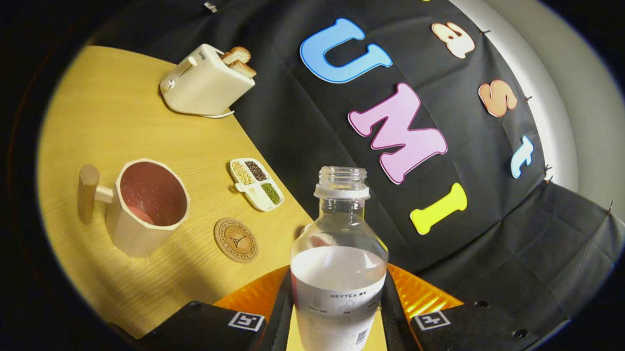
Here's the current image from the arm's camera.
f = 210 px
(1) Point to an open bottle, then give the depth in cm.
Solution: x=339, y=267, 9.6 cm
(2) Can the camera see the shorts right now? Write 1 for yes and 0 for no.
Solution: 0
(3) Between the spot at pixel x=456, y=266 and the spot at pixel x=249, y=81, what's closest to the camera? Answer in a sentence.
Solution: The spot at pixel x=249, y=81 is closest.
